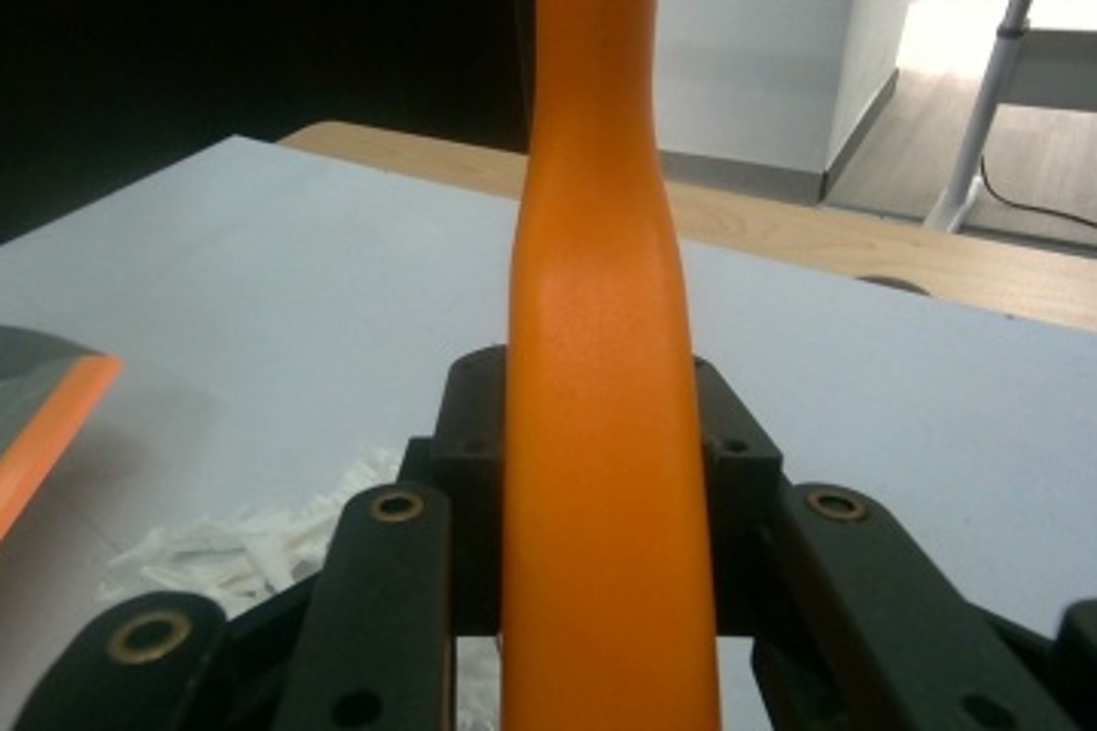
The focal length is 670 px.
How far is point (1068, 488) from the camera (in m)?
0.230
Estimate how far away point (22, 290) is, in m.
0.419
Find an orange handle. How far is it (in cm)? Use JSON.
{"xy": [610, 610], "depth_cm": 6.6}
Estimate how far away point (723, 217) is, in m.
0.429
